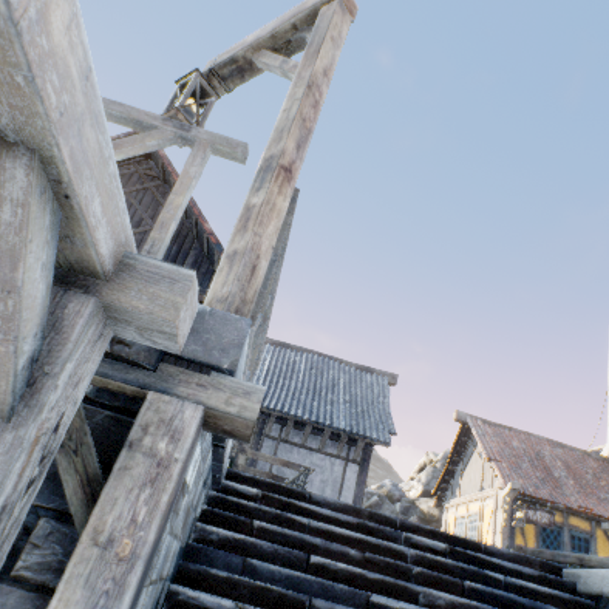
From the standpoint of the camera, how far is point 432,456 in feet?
82.4

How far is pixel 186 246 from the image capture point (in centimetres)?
944

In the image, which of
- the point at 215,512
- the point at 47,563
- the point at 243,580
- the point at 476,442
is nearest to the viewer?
the point at 47,563

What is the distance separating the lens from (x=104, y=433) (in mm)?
2158

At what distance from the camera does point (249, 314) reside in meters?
2.57

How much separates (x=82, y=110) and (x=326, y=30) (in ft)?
9.85

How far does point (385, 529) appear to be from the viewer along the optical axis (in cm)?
562

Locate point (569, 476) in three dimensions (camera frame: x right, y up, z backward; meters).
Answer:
(8.31, -5.45, -15.32)

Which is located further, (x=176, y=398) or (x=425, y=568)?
(x=425, y=568)

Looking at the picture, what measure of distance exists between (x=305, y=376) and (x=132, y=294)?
13866mm

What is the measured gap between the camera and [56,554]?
6.01 feet

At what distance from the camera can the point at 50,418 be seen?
1.39 meters

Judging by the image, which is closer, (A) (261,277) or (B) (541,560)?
(A) (261,277)

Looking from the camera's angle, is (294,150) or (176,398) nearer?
(176,398)

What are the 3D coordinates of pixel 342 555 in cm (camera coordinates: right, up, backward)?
(39, -260, -495)

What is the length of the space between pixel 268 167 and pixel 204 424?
1547mm

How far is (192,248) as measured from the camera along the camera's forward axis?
9.40 metres

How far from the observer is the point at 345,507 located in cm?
590

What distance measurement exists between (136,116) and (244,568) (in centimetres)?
375

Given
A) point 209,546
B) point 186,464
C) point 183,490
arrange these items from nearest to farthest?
point 186,464 → point 183,490 → point 209,546

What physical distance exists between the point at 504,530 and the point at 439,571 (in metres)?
9.82

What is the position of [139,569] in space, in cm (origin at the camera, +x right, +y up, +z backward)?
(-61, -98, -175)

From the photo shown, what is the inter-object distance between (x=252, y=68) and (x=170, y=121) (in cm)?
187
